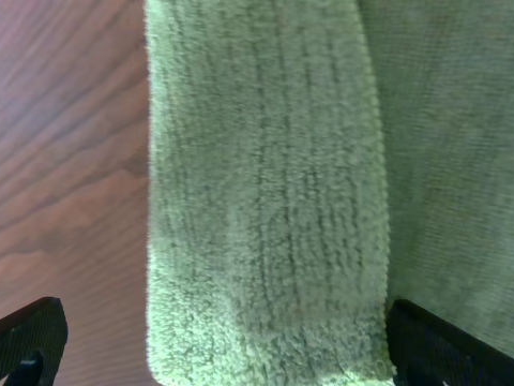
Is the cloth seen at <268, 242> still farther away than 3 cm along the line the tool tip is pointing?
No.

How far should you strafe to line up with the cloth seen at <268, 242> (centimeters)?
Right 1.4 cm.

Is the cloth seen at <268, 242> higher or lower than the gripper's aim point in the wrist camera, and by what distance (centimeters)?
Up 1.4 cm.

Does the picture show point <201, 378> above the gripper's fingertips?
No.

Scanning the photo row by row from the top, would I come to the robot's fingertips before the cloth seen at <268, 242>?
No.

